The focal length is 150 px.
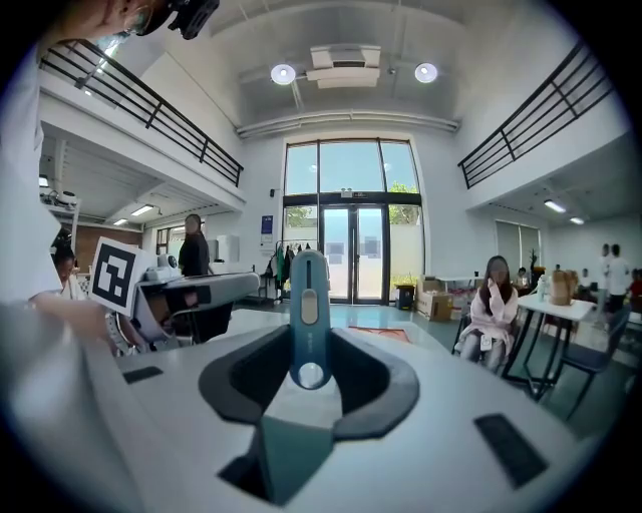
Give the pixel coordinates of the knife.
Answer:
(308, 300)

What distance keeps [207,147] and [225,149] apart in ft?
2.322

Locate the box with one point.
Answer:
(380, 333)

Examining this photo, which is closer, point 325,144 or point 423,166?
point 423,166

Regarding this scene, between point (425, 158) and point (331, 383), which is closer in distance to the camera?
point (331, 383)

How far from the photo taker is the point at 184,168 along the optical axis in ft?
6.005

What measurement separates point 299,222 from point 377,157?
2678 millimetres

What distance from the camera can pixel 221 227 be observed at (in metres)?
3.699

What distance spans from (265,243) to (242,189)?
1.657 metres

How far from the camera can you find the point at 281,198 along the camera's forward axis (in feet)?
11.593

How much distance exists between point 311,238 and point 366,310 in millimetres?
2049

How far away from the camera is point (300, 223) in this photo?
3.637 metres

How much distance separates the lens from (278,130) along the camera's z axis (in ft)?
10.729

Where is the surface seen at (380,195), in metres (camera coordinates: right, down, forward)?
(1.572, -1.435, 3.284)

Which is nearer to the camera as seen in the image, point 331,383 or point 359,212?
point 331,383

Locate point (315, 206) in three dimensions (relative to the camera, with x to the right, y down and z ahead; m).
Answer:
(0.027, -1.202, 3.574)

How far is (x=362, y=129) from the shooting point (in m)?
3.088

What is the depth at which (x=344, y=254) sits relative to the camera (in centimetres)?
350.8

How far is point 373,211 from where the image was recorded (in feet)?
11.143
